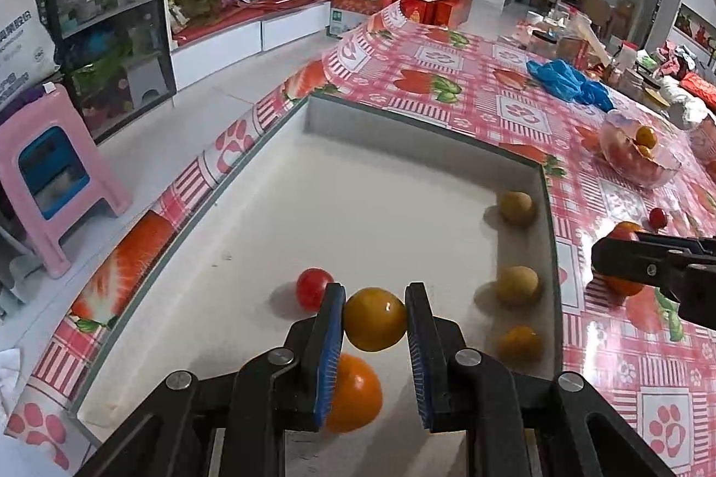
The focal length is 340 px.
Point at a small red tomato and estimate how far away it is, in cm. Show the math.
Position in the image: (313, 287)
Opposite edges: (301, 306), (322, 268)
Size in pixels = √((322 − 301)² + (306 − 268)²) = 43 px
True size ≈ 2.3 cm
Depth = focal length × true size / size in pixels = 340 × 2.3 / 43 = 18.2 cm
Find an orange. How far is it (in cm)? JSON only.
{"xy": [352, 393], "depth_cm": 12.2}
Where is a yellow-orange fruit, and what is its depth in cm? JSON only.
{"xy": [375, 319], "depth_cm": 11.0}
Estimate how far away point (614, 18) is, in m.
4.04
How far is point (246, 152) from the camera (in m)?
0.22
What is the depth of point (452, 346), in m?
0.09
